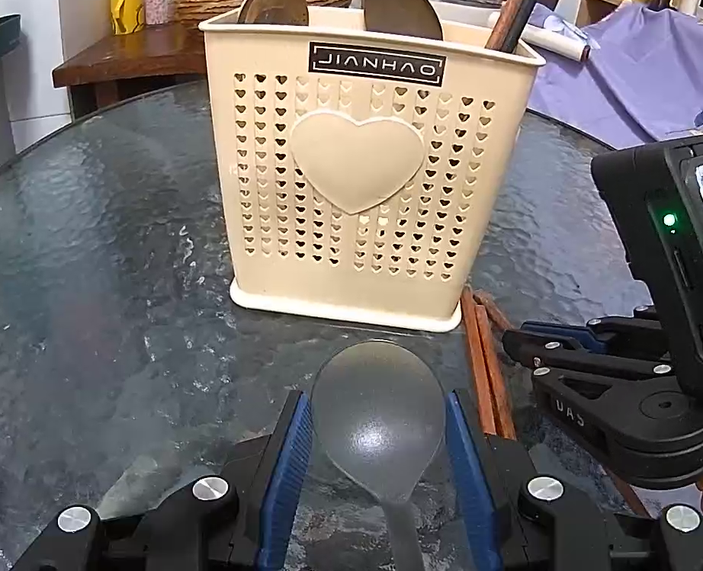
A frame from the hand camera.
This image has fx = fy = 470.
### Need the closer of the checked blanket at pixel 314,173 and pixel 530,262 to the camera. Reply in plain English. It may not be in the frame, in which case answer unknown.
unknown

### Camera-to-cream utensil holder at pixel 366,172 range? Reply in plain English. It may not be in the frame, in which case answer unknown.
Somewhere near 19.8 cm.

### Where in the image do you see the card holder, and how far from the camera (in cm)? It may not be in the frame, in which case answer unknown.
unknown

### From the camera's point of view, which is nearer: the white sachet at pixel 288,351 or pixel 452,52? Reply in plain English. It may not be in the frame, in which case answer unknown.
unknown

